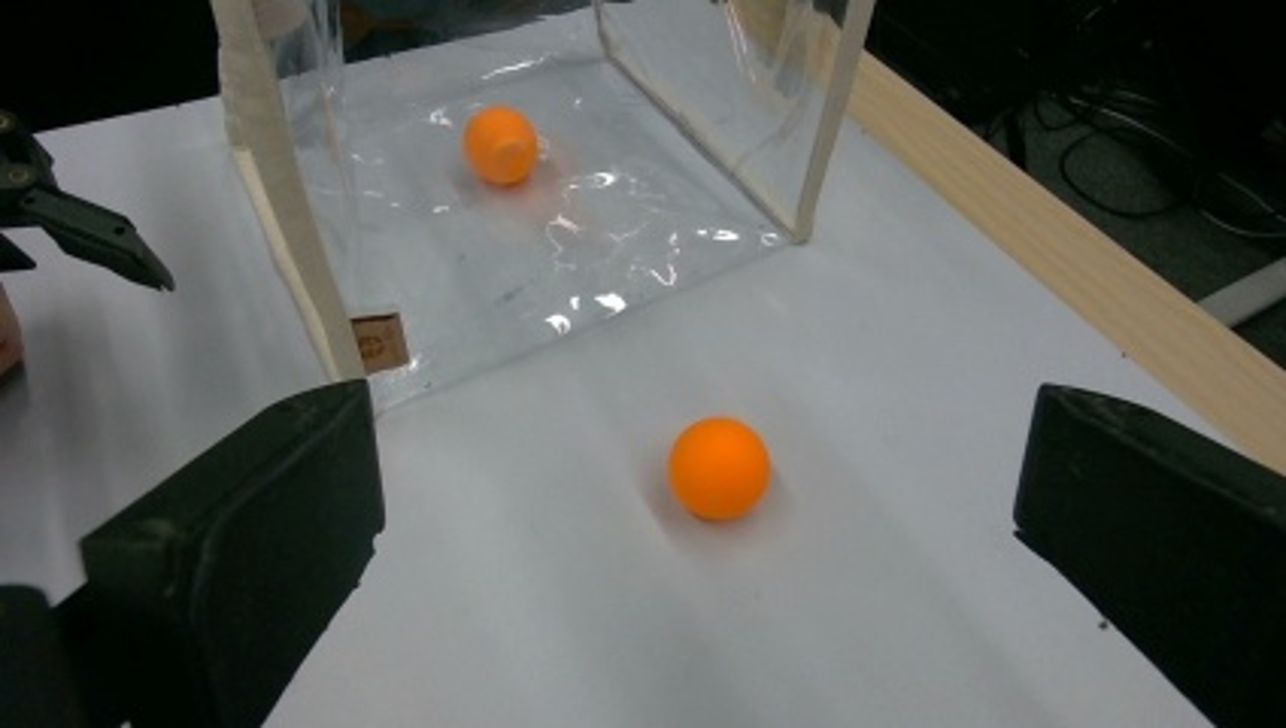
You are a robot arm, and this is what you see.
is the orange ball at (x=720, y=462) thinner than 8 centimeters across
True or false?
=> true
